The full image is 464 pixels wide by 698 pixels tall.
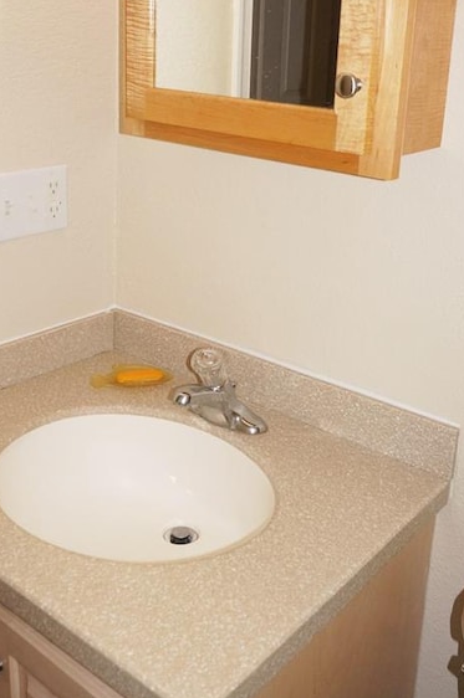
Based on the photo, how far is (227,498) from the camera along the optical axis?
1283 mm

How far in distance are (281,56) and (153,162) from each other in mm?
438

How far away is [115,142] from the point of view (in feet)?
4.78

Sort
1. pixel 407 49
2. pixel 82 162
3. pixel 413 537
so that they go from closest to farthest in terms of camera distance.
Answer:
pixel 407 49 < pixel 413 537 < pixel 82 162

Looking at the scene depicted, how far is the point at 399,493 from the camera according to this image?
1175 mm

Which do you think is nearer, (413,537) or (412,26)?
(412,26)

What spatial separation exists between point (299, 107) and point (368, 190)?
212mm

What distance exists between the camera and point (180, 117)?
116cm

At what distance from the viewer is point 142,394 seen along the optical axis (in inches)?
55.5

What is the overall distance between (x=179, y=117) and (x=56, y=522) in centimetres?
64

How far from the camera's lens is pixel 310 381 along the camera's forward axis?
4.36 ft

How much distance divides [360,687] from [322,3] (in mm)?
932

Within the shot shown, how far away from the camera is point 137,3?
119 cm

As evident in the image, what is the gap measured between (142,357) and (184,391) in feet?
0.83

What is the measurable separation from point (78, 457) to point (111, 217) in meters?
0.46

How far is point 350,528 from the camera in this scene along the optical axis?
1.09 meters

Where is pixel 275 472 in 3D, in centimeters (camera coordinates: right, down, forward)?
(6, 18, 121)

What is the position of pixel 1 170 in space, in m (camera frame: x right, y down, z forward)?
(-0.38, -0.29, 1.29)

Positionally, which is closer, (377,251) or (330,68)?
(330,68)

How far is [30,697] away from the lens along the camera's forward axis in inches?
41.6

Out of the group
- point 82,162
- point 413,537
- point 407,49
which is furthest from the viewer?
point 82,162

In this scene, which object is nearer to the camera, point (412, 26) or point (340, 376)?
point (412, 26)

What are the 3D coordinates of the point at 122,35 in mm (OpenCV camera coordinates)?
(-195, -558, 1377)
